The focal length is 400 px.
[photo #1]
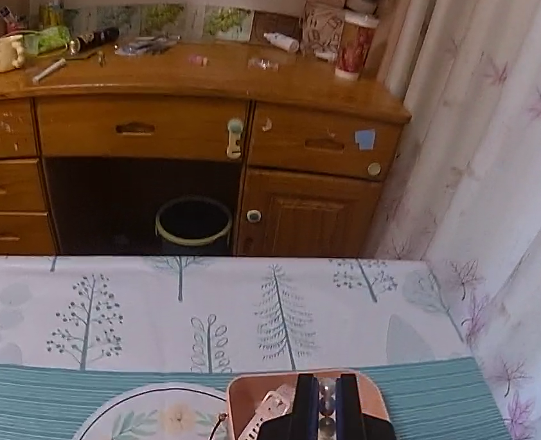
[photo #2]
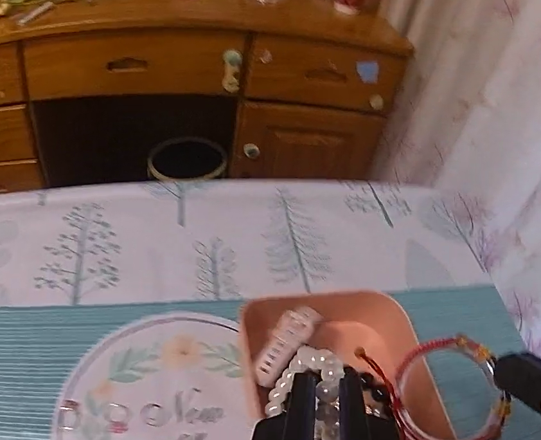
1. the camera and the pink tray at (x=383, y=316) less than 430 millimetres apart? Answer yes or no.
yes
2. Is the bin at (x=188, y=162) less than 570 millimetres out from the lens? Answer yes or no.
no
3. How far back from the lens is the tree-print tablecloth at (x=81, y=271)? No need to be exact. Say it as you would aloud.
three hundred thirty-four millimetres
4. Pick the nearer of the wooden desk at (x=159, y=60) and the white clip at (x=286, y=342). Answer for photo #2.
the white clip
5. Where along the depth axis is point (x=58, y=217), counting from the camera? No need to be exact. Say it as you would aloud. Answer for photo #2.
three hundred seventy-seven millimetres
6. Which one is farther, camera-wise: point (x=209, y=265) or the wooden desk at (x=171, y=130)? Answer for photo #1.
the wooden desk at (x=171, y=130)
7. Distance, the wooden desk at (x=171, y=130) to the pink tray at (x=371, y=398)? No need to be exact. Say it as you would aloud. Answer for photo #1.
six hundred ninety-one millimetres
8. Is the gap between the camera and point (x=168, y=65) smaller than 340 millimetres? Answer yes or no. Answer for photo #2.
no
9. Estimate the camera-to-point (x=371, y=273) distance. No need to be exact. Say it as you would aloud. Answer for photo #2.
three hundred seventy-five millimetres
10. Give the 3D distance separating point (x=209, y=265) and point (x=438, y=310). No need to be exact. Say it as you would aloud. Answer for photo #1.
two hundred eighty-seven millimetres
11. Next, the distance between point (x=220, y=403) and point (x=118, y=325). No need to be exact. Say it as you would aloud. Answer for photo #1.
one hundred thirty-six millimetres
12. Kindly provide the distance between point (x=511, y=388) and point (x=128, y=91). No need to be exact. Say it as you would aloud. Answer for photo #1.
eight hundred ninety-two millimetres
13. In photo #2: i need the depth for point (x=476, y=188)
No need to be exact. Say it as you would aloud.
six hundred eight millimetres
